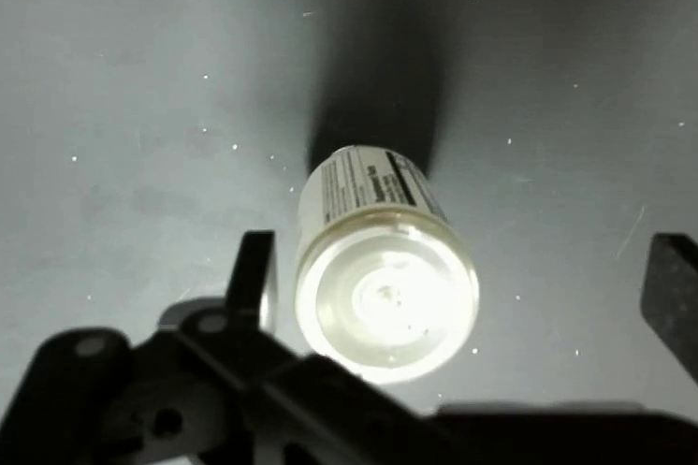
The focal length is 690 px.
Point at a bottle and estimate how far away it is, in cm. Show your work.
Pixel: (385, 267)
Endpoints: (297, 262), (474, 269)
Apparent size = √((474 − 297)² + (269 − 262)²) = 177 px
True size ≈ 4.7 cm
Depth = focal length × true size / apparent size = 690 × 4.7 / 177 = 18.3 cm
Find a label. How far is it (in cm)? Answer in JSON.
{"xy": [367, 184], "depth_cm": 20.5}
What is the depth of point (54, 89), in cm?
26.9
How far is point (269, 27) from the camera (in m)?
0.265
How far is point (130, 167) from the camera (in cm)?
27.8
